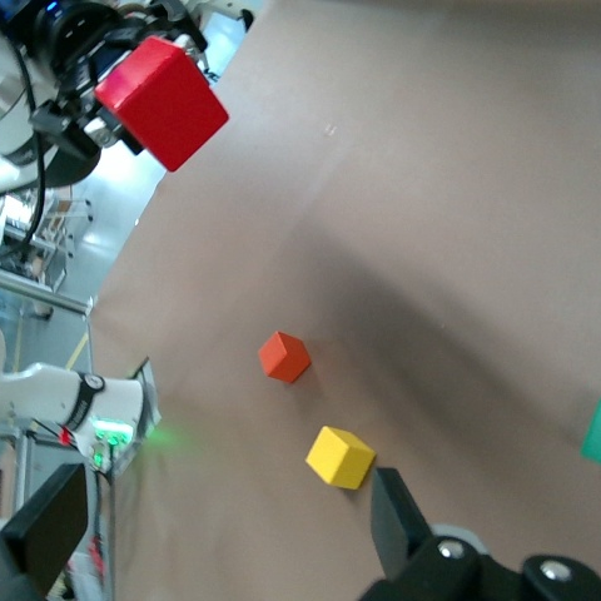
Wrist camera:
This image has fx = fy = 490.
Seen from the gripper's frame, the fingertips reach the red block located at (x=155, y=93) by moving 5 centimetres left, 16 centimetres up and 11 centimetres forward.
